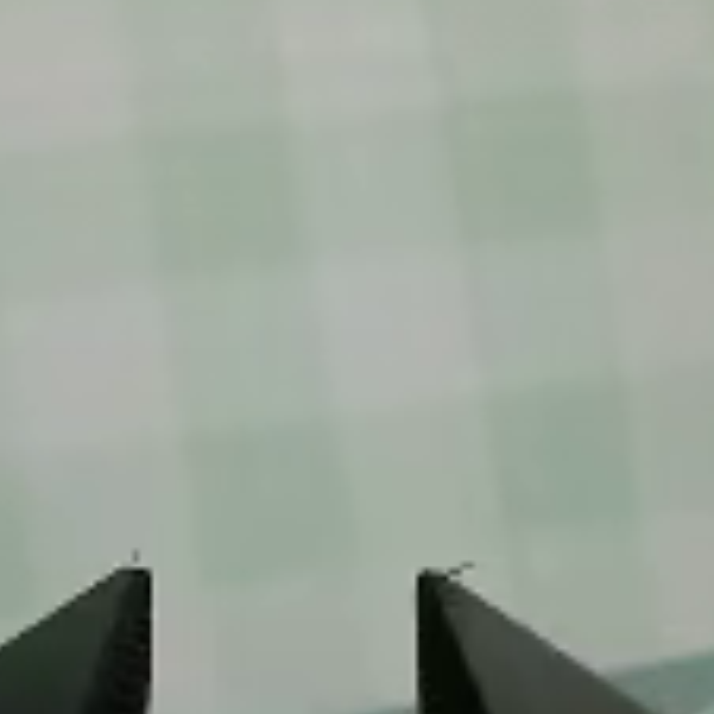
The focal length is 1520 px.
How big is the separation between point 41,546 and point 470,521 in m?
0.109

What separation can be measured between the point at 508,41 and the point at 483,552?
0.132 meters

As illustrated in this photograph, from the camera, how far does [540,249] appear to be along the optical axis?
1.298ft

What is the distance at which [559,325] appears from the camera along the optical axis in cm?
39.7

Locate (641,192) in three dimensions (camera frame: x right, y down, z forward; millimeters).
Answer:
(75, -43, 403)

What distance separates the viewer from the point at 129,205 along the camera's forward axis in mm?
370

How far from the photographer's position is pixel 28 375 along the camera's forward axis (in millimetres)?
363

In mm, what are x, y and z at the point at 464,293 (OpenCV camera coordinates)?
(27, -16, 390)

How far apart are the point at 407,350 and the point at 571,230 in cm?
5.4

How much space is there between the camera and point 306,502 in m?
0.380

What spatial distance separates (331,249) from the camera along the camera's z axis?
0.382 m

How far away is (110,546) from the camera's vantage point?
36.8 centimetres

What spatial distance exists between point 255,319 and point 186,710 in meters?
0.099

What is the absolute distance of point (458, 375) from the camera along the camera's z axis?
0.390m

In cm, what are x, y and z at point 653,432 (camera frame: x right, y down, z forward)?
(7.8, 2.0, 40.3)

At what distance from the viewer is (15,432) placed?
36.2 cm

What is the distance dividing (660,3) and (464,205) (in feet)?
0.253

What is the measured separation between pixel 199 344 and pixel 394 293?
0.052 metres
